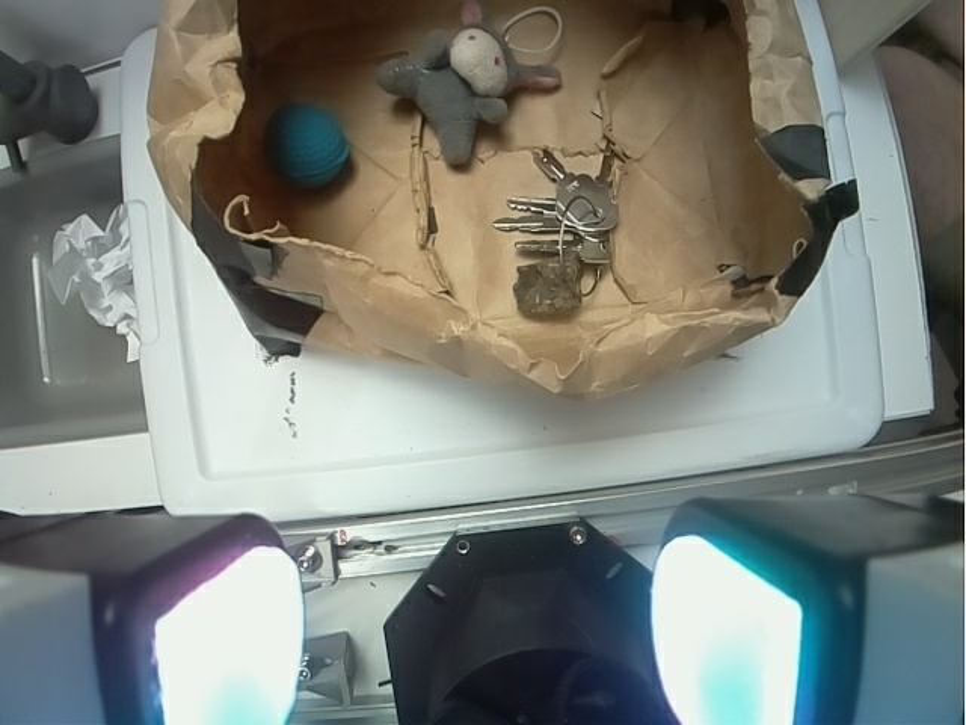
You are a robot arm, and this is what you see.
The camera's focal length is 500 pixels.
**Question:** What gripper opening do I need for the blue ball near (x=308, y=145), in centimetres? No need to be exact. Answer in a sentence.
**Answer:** The span of the blue ball near (x=308, y=145) from edge to edge is 4 centimetres.

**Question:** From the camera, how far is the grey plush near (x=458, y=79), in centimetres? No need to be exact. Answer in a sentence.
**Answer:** From the lens, the grey plush near (x=458, y=79) is about 24 centimetres away.

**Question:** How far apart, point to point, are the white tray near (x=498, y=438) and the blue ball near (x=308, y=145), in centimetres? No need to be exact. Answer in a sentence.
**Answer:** Measured point to point, the white tray near (x=498, y=438) and the blue ball near (x=308, y=145) are 18 centimetres apart.

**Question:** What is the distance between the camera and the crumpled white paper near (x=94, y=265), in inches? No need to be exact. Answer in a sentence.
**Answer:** The crumpled white paper near (x=94, y=265) has a depth from the camera of 12 inches.

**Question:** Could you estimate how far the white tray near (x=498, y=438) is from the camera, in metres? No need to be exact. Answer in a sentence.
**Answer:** The camera sees the white tray near (x=498, y=438) at a depth of 0.27 metres.

